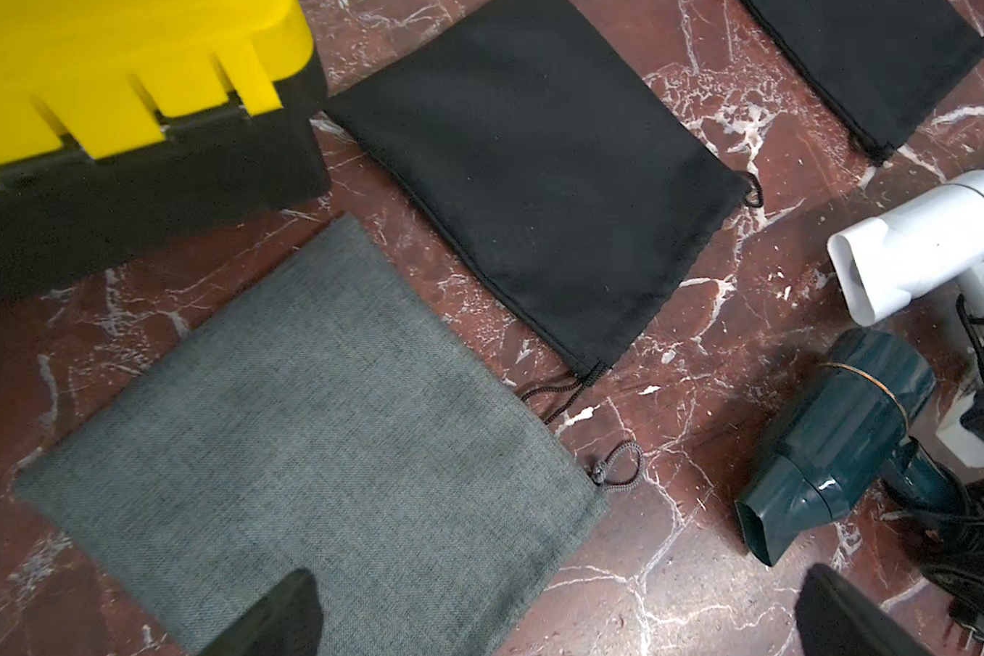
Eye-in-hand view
<question>If the gripper moves 4.9 inches in the direction it points, is it still short of the grey cloth pouch at pixel (321,440), or not? Answer yes or no.</question>
<answer>yes</answer>
<question>If the gripper were to line up with the grey cloth pouch at pixel (321,440), would it shift left or right?</question>
<answer>left</answer>
